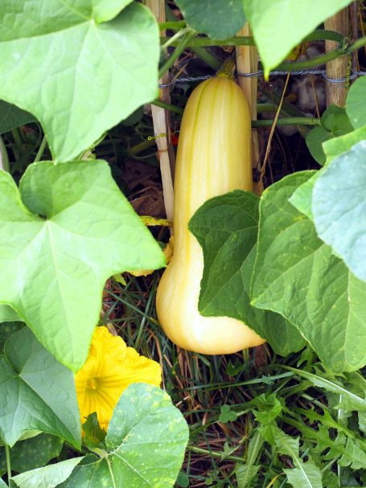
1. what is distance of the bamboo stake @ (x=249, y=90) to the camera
99.6 centimeters
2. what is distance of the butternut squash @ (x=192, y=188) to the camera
99.3 centimeters
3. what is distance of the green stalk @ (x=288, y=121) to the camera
100.6 centimeters
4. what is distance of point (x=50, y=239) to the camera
80.1 centimeters
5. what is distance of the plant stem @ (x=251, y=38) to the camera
88.8 centimeters
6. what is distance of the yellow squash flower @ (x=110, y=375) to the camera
100.5 centimeters
